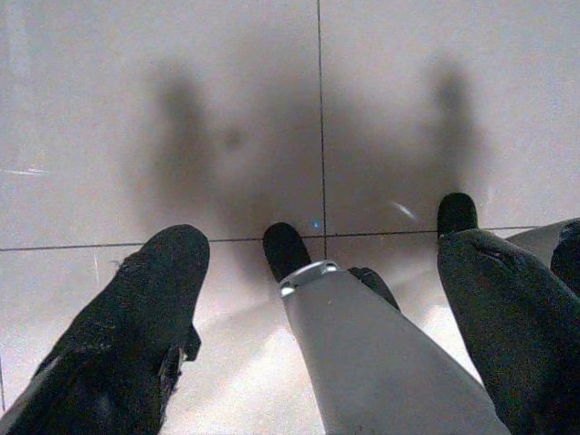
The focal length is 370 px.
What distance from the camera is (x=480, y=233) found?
0.303 feet

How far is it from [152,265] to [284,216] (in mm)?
543

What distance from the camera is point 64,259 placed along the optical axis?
61.4 cm

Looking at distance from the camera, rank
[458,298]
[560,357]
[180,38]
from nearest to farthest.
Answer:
1. [560,357]
2. [458,298]
3. [180,38]

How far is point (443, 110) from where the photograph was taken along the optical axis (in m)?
0.631

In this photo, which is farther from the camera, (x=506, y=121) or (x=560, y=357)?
(x=506, y=121)

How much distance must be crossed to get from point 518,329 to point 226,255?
56.8 centimetres

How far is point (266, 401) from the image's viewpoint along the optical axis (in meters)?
0.634

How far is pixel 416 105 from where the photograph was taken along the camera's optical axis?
0.627 meters

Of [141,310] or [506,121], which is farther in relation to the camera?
[506,121]

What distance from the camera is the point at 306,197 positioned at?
0.620m

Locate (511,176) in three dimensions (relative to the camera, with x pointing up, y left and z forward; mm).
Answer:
(72, -390, 646)

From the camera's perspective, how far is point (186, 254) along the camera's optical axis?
87mm

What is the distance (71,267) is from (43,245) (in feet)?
0.189

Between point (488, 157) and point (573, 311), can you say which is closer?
point (573, 311)

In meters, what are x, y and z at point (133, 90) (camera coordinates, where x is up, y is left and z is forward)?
(0.206, 0.253, 0.596)

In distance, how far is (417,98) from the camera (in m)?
0.626

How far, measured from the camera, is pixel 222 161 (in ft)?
2.006

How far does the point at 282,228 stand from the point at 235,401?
1.011 feet

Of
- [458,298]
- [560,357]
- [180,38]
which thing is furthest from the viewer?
[180,38]

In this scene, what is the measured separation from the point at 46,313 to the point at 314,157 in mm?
523

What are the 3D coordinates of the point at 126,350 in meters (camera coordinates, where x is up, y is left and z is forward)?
(-0.023, 0.028, 0.063)

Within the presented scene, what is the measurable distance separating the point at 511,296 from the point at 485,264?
0.010m
